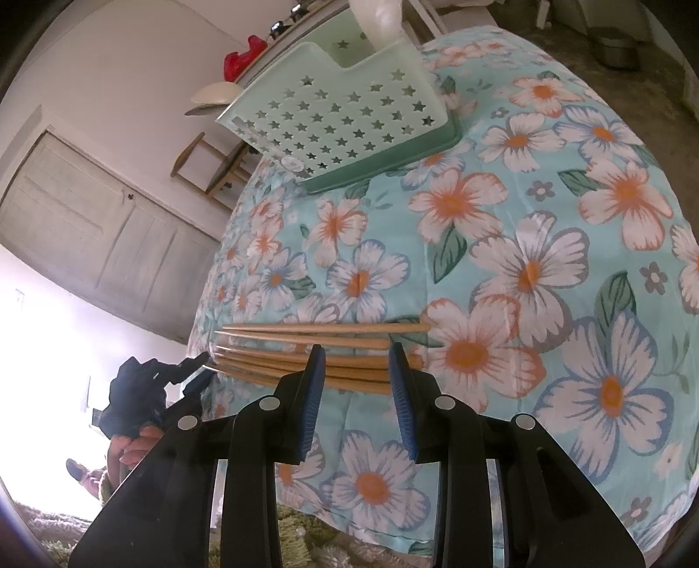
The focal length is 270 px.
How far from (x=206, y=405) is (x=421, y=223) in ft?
1.001

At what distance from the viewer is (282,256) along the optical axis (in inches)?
10.32

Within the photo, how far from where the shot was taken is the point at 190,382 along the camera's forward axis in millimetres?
275

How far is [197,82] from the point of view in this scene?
1.369 meters

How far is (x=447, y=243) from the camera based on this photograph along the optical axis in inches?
6.25

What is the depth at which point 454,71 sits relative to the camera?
215mm

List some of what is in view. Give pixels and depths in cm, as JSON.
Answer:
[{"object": "mint star-punched plastic basket", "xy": [331, 117], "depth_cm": 18.6}]

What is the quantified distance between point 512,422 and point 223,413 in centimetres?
26.3

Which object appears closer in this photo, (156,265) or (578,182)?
(578,182)

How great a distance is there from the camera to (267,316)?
240 mm

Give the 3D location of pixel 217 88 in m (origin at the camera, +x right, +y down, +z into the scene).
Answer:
(-0.137, -0.194, 0.182)

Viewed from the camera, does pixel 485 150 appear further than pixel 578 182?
Yes

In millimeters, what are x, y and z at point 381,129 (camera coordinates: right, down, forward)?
(20, -130, 194)

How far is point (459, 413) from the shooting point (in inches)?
2.79

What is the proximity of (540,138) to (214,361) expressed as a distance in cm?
38.5

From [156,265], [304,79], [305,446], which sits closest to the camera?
[305,446]

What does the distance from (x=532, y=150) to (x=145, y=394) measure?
43.2cm

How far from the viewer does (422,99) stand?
0.539ft
